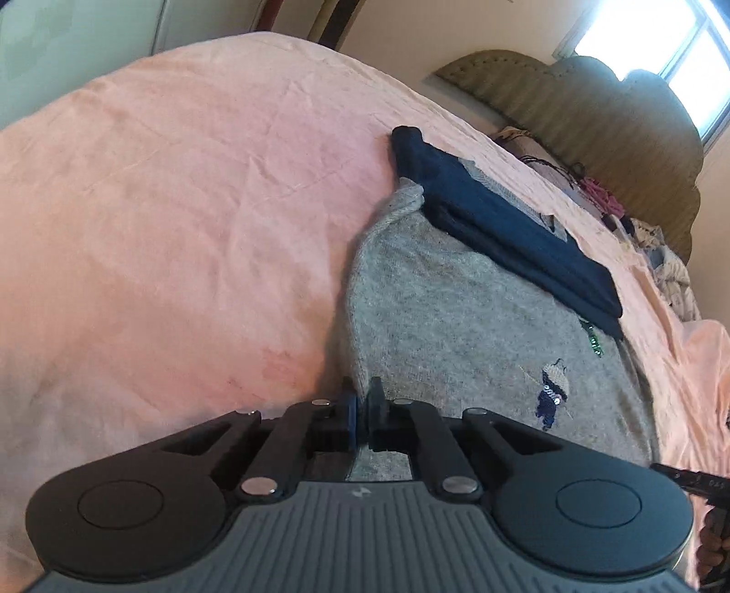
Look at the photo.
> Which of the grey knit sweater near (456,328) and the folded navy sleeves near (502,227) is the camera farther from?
the folded navy sleeves
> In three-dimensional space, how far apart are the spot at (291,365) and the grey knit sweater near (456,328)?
approximately 10.4cm
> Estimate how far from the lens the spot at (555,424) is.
approximately 19.1cm
